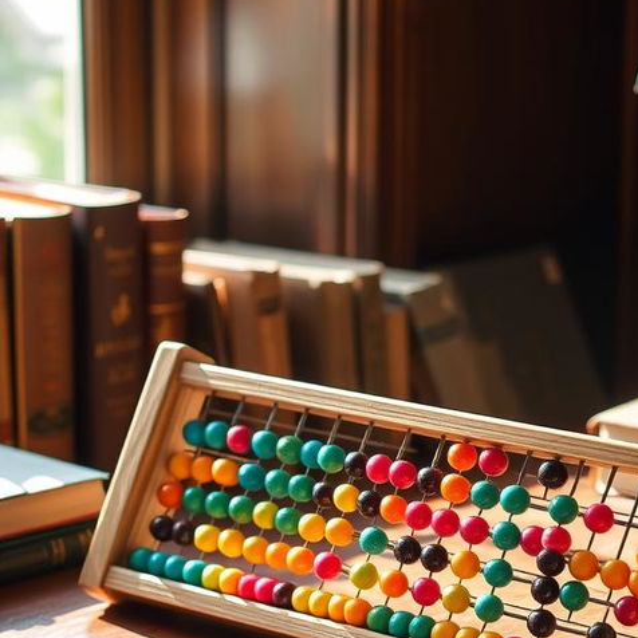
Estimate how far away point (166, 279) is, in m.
1.867
